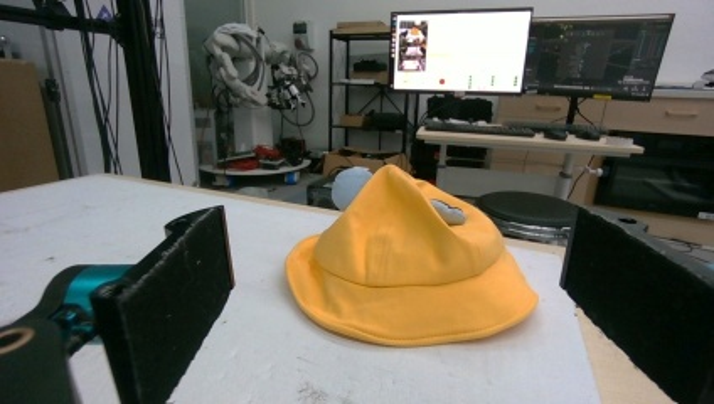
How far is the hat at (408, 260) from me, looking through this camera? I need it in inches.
I'd estimate 11.3 inches.
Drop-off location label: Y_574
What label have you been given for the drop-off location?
Y_574
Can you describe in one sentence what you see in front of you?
A yellow hat sits on a white tabletop between two black gripper fingers, with a white robot arm, shelves and a desk with two monitors in the background.
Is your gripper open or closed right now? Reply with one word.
Open
